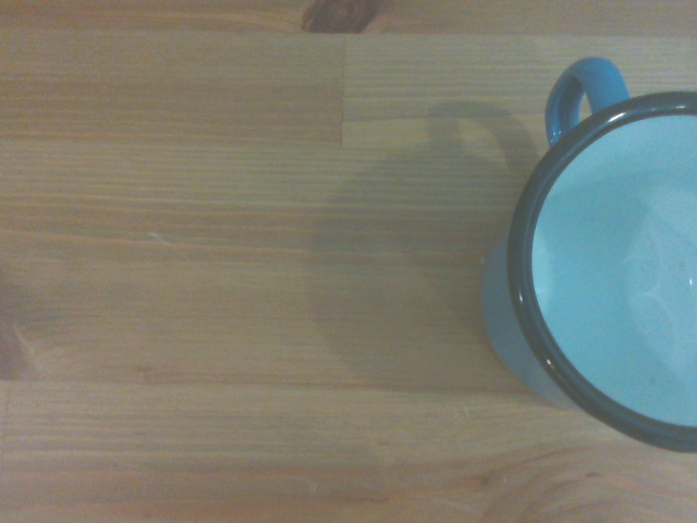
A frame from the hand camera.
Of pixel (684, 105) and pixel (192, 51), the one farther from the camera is pixel (192, 51).
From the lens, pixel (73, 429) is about 239 millimeters away.
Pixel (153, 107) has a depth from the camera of 257 millimeters.
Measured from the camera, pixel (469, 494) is 231 millimeters away.
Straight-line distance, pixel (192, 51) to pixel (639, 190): 175 millimeters.
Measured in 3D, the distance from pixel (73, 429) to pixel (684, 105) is 220 millimeters.
